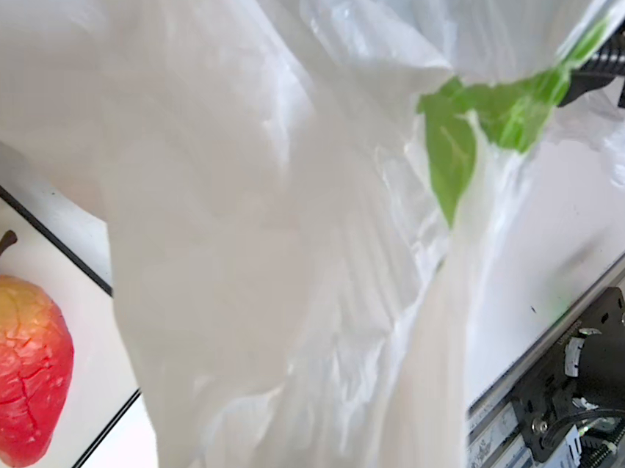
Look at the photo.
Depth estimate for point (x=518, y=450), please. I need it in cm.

Estimated at 42.1 centimeters.

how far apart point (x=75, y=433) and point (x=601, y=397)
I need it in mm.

approx 415 millimeters

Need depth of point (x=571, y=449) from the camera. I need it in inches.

Around 18.1 inches.

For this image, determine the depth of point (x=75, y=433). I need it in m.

Approximately 0.239 meters.

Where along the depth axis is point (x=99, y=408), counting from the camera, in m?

Depth: 0.244 meters.

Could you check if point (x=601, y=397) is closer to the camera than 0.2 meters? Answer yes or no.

no

